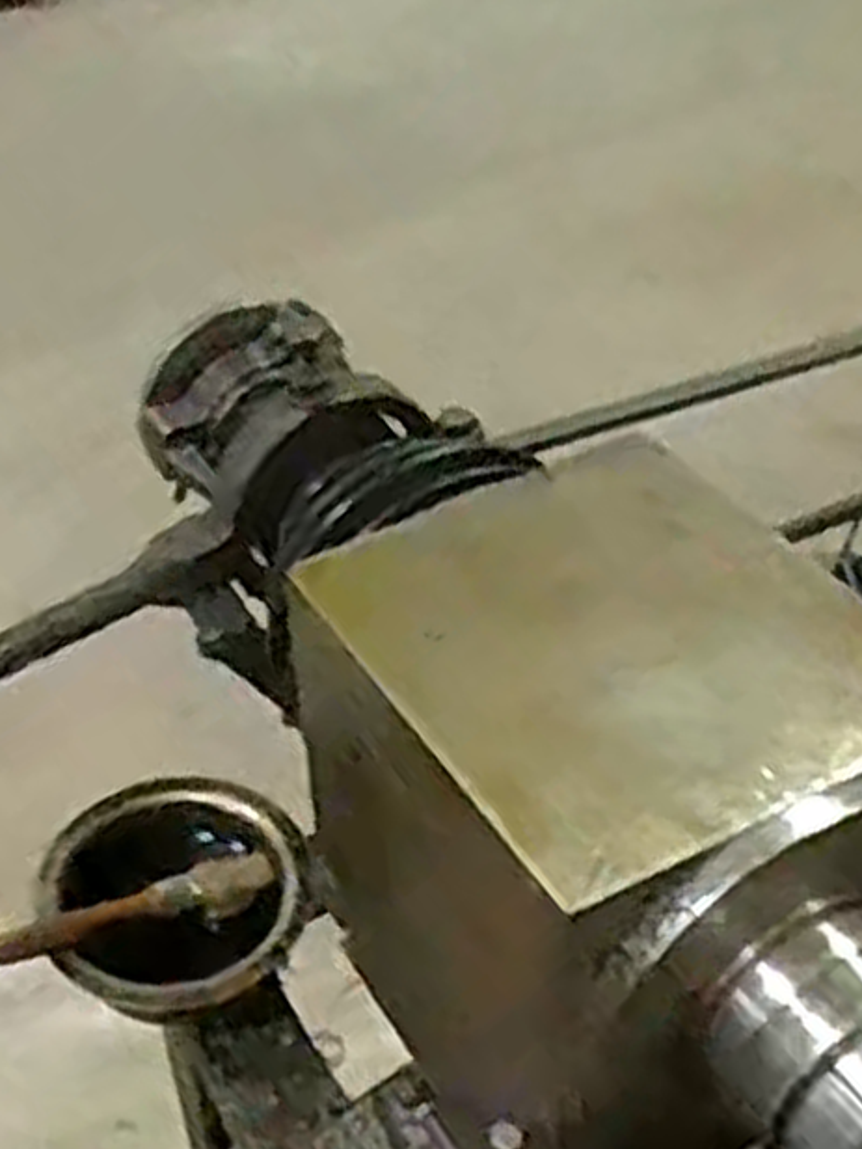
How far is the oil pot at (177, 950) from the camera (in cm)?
72.3
